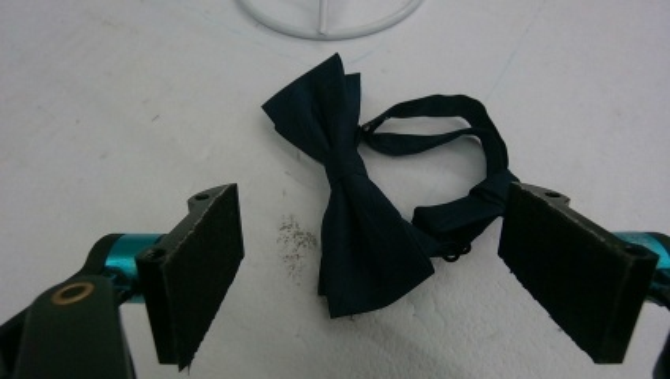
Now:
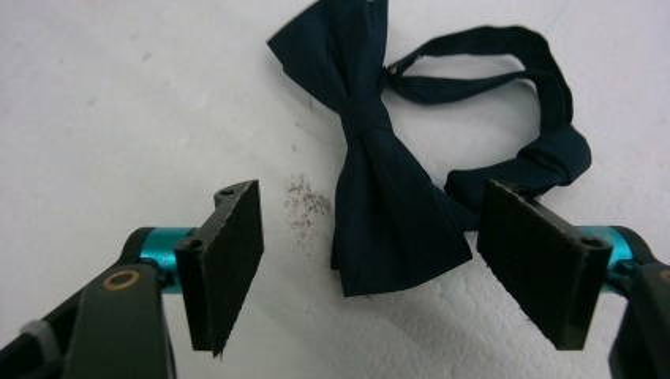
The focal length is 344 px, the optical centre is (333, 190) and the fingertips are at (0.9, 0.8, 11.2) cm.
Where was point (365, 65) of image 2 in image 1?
[344, 124]
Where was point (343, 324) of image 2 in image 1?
[330, 345]
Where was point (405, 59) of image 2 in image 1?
[375, 119]
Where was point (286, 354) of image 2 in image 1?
[279, 376]
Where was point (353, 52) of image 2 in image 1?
[333, 114]
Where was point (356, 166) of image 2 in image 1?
[338, 205]
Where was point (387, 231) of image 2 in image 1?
[366, 258]
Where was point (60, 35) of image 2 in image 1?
[79, 100]
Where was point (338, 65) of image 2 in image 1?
[322, 124]
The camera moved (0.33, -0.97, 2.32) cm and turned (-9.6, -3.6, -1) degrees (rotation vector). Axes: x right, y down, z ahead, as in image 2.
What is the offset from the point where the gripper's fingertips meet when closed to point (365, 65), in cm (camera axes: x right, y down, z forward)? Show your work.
Match in image 1: (344, 124)
Lens distortion: small
With the camera's turn undone = (344, 124) rotated by (9.6, 3.6, 1) degrees = (369, 62)
Disparity in x = 369 - 365 = 4 px, too small to triangulate
Depth ~ 12.7 cm
Right of the camera = (x - centre x) * depth / focal length = (365 - 333) * 12.7 / 344 = 1.2 cm
Down from the camera = (y - centre y) * depth / focal length = (65 - 190) * 12.7 / 344 = -4.6 cm
From the fingertips = (right, down, depth) - fingertips = (1.2, -4.6, 12.7) - (0.9, 0.8, 11.2) = (0.3, -5.4, 1.5) cm
Is that point where the fingertips would close? no
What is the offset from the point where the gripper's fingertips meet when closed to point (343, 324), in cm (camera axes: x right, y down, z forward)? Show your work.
Match in image 1: (330, 345)
Lens distortion: small
With the camera's turn undone = (330, 345) rotated by (9.6, 3.6, 1) degrees = (349, 280)
Disparity in y = 280 - 324 = -44 px
Pixels from centre = 280 - 190 = 90 px
Depth = (focal length * move down - pixels from centre * move ahead) / disparity = (344 * (-0.97) - 90 * 2.32) / (-44) = (-333.68 - 208.8) / (-44) = -542.48 / (-44) = 12.3 cm
Right of the camera = (x - centre x) * depth / focal length = (343 - 333) * 12.3 / 344 = 0.4 cm
Down from the camera = (y - centre y) * depth / focal length = (324 - 190) * 12.3 / 344 = 4.8 cm
From the fingertips = (right, down, depth) - fingertips = (0.4, 4.8, 12.3) - (0.9, 0.8, 11.2) = (-0.5, 4.0, 1.1) cm
Is that point where the fingertips would close? no
